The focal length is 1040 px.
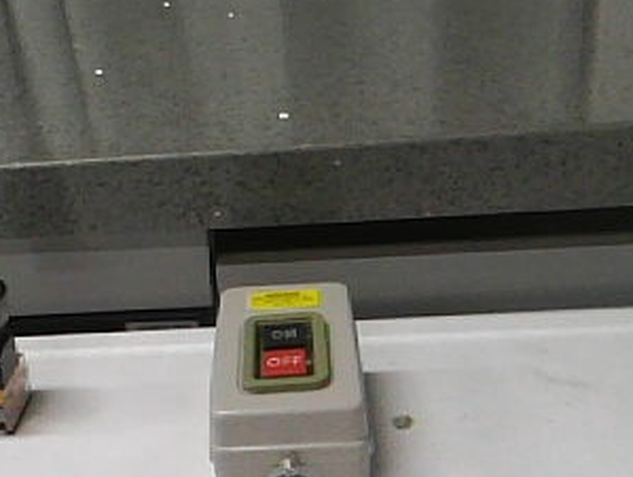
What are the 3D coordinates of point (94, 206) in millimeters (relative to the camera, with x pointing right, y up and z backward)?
(-107, 16, -495)

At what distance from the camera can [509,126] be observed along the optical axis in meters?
0.497

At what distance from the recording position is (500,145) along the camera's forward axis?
1.597ft

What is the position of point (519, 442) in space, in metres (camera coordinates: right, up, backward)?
(0.081, -0.082, -0.435)

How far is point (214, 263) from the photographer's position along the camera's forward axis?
0.527m

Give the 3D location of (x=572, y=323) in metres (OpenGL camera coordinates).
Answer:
(0.121, -0.041, -0.522)

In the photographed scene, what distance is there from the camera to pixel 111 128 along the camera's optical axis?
532 millimetres

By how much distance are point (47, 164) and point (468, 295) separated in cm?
21.7

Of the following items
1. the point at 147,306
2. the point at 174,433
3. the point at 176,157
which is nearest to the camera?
the point at 174,433

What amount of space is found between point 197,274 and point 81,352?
0.234 feet

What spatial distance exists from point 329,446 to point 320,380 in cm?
2.4

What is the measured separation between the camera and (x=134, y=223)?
0.500m

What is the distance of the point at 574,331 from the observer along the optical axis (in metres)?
0.514

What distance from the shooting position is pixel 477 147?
48.7 cm

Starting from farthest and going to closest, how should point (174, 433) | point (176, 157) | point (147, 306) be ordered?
point (147, 306), point (176, 157), point (174, 433)

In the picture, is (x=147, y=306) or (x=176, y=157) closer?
(x=176, y=157)

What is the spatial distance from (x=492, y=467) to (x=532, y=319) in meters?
0.124

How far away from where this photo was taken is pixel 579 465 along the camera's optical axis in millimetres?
421

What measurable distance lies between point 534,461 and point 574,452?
0.017m

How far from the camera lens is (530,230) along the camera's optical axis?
20.83 inches

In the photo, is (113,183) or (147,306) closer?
(113,183)

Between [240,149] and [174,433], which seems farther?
[240,149]

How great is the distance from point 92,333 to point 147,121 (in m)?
0.114
